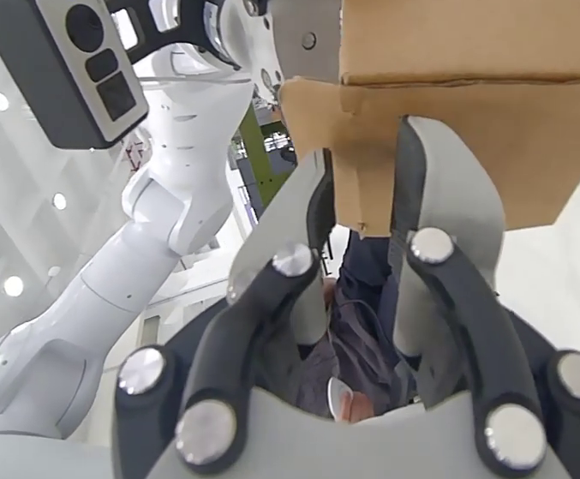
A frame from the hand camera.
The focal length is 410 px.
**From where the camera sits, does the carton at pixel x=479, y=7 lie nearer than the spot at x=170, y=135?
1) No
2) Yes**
2

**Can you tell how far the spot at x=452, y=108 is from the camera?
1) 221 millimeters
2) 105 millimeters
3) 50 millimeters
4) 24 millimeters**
2

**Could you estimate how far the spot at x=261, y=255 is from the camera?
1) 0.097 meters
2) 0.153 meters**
1

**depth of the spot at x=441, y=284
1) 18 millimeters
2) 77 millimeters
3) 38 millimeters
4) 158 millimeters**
2

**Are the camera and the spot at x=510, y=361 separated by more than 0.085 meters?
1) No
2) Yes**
1

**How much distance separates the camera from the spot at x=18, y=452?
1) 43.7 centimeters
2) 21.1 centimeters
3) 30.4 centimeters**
1

